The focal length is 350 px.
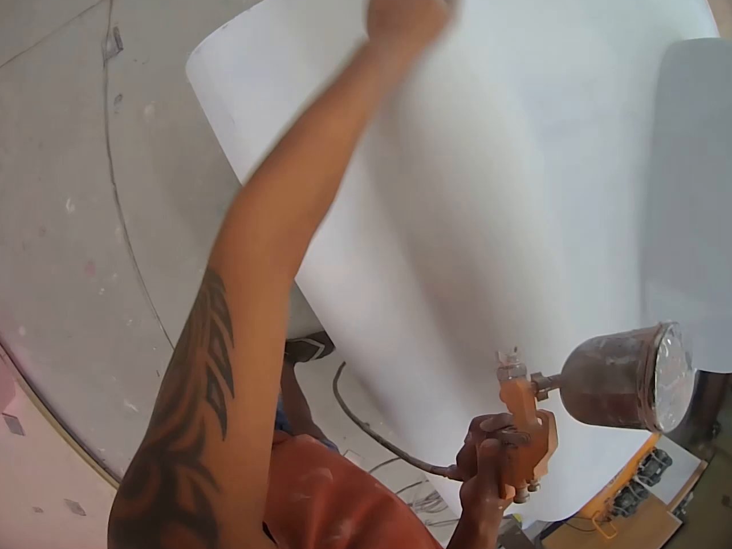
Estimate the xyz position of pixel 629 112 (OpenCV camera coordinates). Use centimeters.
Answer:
(46.3, -26.7, 42.8)

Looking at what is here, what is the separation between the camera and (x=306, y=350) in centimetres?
123.3

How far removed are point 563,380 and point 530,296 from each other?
0.694 feet

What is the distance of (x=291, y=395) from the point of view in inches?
37.07

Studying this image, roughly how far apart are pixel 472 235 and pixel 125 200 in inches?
42.59

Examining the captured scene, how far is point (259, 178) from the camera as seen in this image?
245mm

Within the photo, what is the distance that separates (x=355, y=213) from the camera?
0.50 metres

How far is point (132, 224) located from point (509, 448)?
1196mm

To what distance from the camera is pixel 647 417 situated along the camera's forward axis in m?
0.15

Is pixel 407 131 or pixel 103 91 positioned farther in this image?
pixel 103 91

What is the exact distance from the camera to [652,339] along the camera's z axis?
165mm

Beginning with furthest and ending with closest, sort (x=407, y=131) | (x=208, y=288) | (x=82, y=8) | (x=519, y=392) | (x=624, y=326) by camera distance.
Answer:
(x=82, y=8), (x=624, y=326), (x=407, y=131), (x=519, y=392), (x=208, y=288)

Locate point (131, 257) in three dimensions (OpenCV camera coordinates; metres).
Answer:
(-0.793, -0.044, 0.993)

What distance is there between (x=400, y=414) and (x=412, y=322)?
25.4cm

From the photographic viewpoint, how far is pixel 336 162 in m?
0.30

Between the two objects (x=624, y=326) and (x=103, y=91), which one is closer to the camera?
(x=624, y=326)

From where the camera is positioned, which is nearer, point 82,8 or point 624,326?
point 624,326

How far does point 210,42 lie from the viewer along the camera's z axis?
41.5 cm

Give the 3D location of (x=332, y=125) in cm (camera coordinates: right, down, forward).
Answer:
(-2.9, -13.0, 28.5)

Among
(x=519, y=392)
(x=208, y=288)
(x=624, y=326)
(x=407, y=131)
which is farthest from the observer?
(x=624, y=326)

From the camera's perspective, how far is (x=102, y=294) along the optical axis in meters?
0.99

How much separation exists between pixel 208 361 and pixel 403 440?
2.140 feet

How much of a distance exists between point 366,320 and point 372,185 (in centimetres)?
23.4
